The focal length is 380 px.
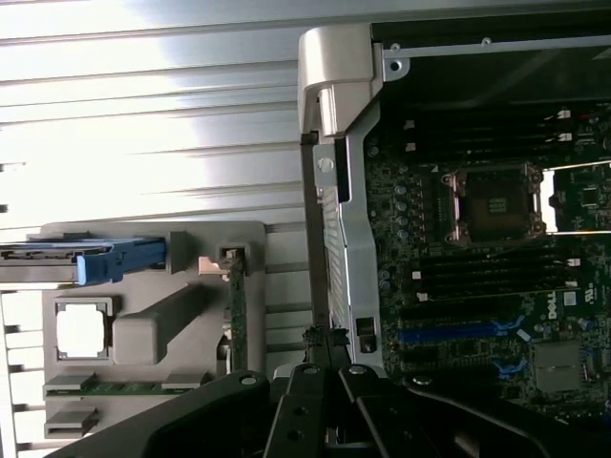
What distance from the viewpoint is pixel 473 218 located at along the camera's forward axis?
0.351 m

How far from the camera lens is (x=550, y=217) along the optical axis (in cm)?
34.3

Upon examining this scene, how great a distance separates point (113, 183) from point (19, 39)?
168mm

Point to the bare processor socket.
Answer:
[495,202]

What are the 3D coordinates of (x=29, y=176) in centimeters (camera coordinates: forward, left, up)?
(37.0, 27.4, 5.7)

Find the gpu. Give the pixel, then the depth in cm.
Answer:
(237, 320), 30.3 cm

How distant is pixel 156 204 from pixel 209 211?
5.4 cm

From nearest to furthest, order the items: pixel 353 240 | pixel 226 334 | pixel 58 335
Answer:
1. pixel 353 240
2. pixel 226 334
3. pixel 58 335

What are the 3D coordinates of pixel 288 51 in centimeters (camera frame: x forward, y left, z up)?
(36.3, 1.5, 17.8)

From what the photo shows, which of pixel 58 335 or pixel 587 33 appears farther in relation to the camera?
pixel 58 335

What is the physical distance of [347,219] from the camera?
0.710 ft

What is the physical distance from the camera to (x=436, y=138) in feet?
1.137

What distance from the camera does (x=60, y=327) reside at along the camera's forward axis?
1.144ft

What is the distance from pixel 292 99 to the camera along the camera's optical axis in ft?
1.203

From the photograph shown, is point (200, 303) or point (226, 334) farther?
point (200, 303)

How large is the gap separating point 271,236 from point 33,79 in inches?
11.07

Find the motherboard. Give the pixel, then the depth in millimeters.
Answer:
(477, 286), 353 millimeters

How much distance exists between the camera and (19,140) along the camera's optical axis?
14.53 inches

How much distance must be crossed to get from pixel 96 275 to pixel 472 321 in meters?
0.318

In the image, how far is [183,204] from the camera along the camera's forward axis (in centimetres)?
37.0
